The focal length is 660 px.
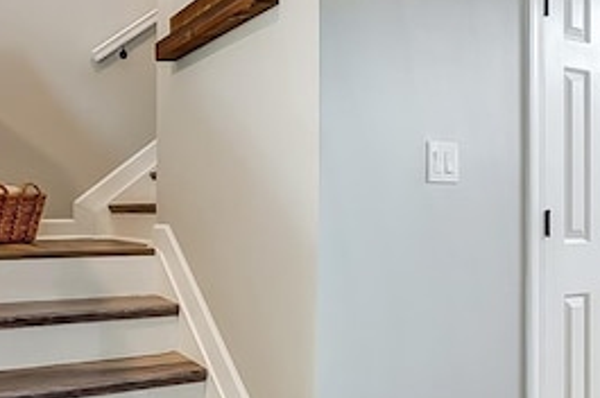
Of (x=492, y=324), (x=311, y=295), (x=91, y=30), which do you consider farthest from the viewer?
(x=91, y=30)

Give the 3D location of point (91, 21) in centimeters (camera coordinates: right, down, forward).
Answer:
(-115, -97, 352)

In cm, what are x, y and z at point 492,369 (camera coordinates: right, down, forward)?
(58, 53, 210)

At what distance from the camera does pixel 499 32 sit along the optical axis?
214cm

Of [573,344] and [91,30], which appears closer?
[573,344]

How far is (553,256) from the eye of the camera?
89.6 inches

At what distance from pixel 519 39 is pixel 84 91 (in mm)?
2280

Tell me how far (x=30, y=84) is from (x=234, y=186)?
69.3 inches

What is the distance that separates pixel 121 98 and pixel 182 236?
4.63 ft

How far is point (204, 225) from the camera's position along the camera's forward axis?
7.69ft

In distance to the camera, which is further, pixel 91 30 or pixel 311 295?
pixel 91 30

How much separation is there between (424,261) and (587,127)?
35.1 inches

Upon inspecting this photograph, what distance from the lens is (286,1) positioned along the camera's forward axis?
187 centimetres

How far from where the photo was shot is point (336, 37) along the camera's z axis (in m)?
1.78

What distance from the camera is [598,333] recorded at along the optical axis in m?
2.42

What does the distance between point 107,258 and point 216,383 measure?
2.37 feet

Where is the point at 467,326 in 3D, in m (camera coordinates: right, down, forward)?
(0.50, 0.39, 2.05)

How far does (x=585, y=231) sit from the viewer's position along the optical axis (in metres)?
2.39

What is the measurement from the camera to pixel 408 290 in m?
1.92

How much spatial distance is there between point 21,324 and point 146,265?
0.64 metres

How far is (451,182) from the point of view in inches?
79.3

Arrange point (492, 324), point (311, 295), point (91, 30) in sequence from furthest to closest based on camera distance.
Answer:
point (91, 30) → point (492, 324) → point (311, 295)

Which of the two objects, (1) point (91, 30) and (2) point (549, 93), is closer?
(2) point (549, 93)
